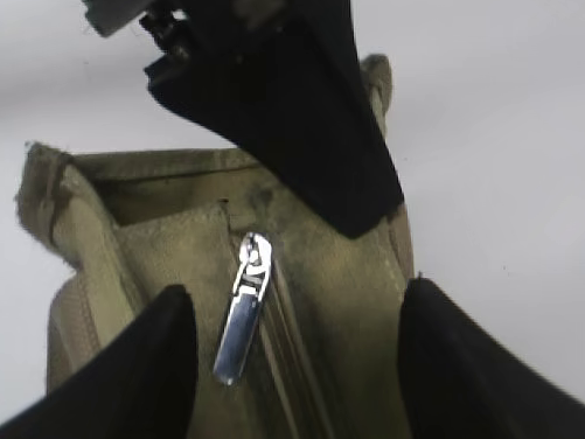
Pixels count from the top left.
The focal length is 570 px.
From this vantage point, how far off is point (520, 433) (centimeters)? 6.8 centimeters.
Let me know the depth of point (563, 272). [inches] 14.6 inches.
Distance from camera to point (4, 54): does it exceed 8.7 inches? Yes.
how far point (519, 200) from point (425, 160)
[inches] 2.7 inches.
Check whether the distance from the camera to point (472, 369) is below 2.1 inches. No.
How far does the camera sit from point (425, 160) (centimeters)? 40.0 centimeters.
